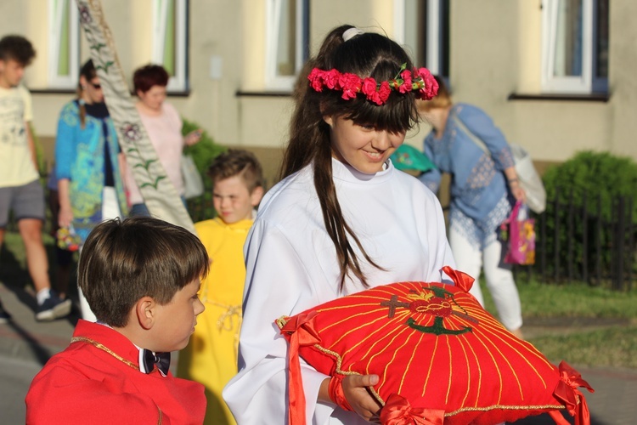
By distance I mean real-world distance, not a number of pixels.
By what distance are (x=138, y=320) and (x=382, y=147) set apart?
925mm

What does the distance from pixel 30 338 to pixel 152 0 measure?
13895mm

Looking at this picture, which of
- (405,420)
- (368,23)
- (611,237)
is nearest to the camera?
(405,420)

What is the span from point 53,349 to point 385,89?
8574 mm

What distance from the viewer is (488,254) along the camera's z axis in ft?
42.1

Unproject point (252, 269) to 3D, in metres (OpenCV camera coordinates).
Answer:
(-0.19, 0.16, 5.10)

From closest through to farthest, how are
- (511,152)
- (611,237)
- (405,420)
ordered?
(405,420) < (511,152) < (611,237)

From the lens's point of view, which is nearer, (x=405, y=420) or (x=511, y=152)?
(x=405, y=420)

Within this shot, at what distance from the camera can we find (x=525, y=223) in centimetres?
1268

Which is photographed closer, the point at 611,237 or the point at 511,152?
the point at 511,152

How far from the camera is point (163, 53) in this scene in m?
27.1

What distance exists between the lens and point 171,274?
15.3 feet

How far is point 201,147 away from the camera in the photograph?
2336 cm

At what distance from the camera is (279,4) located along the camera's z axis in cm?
2509

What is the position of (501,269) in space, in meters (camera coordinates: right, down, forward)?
(1.30, 0.40, 12.74)

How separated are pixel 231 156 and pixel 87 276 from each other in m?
4.33

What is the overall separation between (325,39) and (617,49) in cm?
1359

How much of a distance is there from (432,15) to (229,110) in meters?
3.84

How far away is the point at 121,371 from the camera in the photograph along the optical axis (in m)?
4.57

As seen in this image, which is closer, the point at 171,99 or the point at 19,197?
the point at 19,197

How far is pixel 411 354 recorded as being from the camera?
15.0ft

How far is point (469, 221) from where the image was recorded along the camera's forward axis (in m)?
12.9

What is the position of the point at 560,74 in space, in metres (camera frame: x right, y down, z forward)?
(2.79, -1.59, 20.67)
